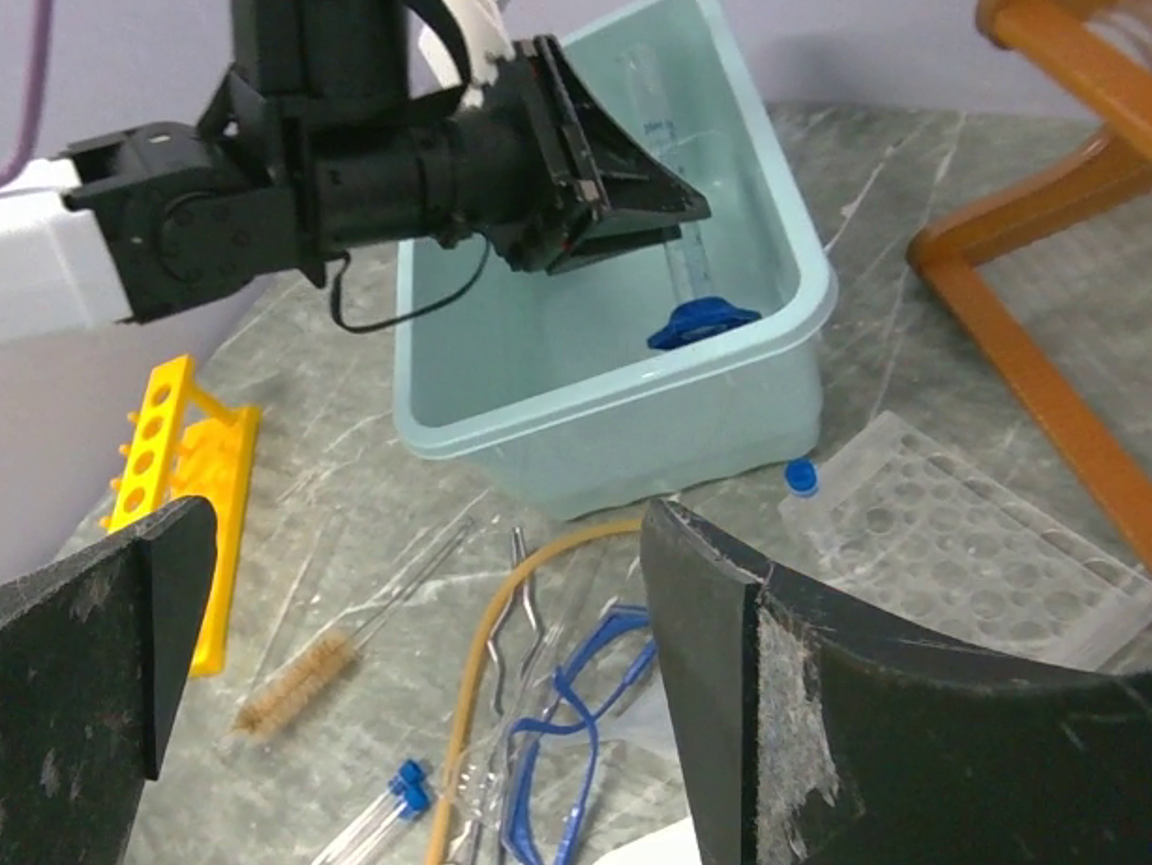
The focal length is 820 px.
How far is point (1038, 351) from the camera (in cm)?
39.6
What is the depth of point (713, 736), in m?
0.107
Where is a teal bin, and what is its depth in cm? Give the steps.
Position in the image: (593, 421)
Edges: (396, 362), (798, 195)
Size in pixels = √((798 − 396)² + (362 − 195)²) = 435 px
Physical size ≈ 20.9 cm
Distance = focal length × physical size / size in pixels = 820 × 20.9 / 435 = 39.4 cm
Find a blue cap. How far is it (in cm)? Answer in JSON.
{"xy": [798, 470], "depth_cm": 44.7}
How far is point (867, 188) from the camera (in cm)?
52.5
